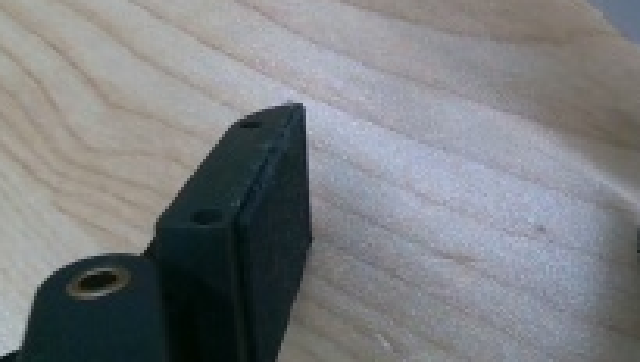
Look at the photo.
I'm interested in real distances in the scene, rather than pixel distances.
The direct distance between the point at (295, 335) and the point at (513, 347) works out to 3.2 cm.
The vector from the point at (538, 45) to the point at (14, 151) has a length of 9.4 cm.
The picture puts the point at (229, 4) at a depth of 13.3 cm.
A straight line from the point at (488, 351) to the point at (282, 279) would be 3.6 cm long.
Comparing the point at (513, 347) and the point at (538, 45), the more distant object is the point at (538, 45).
